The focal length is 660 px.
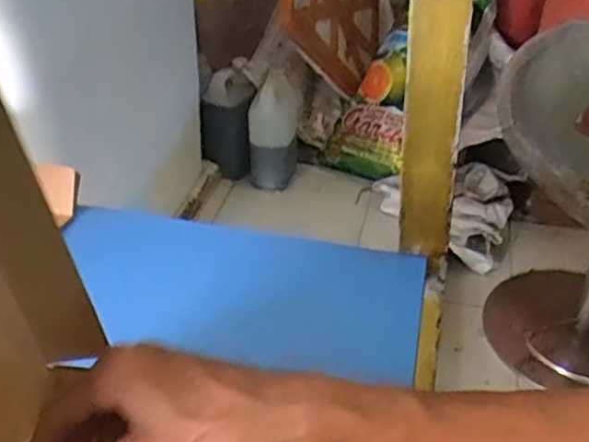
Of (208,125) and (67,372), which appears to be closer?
(67,372)

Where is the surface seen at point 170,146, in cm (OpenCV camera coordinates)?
(-33.2, -19.9, 175.1)

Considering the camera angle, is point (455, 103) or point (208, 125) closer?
point (455, 103)

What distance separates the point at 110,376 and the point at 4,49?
870mm

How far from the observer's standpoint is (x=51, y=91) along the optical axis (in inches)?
61.13

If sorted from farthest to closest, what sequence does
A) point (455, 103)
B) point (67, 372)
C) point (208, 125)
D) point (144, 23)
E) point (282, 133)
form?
point (282, 133), point (208, 125), point (144, 23), point (455, 103), point (67, 372)

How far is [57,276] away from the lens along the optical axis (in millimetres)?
402

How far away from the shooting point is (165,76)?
1612mm

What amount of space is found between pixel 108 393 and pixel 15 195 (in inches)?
5.28

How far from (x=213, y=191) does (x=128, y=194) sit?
0.806 feet

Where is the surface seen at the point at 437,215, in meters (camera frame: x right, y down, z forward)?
(0.132, -0.006, 0.617)

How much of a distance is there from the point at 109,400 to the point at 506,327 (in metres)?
1.54

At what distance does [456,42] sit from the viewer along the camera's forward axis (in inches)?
20.77

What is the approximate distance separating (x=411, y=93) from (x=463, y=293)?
1226mm

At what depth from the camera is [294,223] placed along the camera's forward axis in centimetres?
194.3

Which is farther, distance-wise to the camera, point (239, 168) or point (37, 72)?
point (239, 168)

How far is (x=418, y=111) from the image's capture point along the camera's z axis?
0.57 meters

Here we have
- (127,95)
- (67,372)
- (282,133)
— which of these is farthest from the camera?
(282,133)

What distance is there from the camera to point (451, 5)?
1.657 feet

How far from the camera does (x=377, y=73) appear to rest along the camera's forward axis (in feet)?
6.42

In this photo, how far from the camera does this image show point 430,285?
665 millimetres

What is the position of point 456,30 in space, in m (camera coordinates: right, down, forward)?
(0.126, -0.148, 0.519)

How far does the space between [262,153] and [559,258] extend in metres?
0.87
